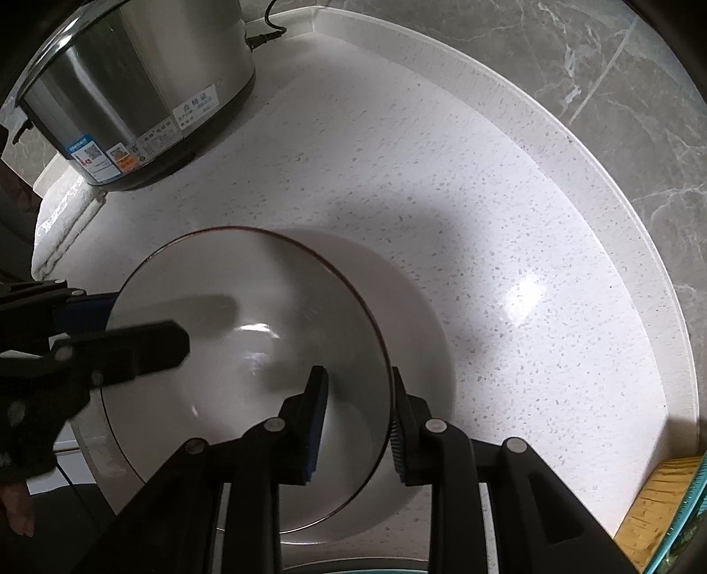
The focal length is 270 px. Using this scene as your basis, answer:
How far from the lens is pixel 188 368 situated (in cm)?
15.0

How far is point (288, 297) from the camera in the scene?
14.7 cm

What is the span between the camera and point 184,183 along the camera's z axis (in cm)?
20.7

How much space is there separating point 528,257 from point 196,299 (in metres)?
0.253

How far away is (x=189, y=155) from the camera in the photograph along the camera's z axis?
207 millimetres

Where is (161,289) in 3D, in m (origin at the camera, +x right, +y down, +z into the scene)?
(-0.104, -0.009, 0.119)

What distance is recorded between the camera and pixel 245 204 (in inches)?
7.99

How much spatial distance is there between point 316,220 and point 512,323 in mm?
171

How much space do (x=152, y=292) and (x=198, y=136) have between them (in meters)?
0.179

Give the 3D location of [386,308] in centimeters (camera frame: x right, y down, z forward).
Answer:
(2.1, 0.2, 17.7)

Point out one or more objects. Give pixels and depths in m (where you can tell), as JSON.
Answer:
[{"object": "steel cooker pot", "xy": [142, 88]}, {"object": "white plate", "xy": [424, 318], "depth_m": 0.182}]

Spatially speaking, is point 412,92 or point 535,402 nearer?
point 535,402

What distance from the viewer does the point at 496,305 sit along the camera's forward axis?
187 mm

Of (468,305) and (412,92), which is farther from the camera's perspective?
(412,92)

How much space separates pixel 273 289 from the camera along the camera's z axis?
14.3cm

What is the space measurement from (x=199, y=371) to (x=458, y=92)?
0.393 meters

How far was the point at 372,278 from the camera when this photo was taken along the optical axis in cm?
18.5
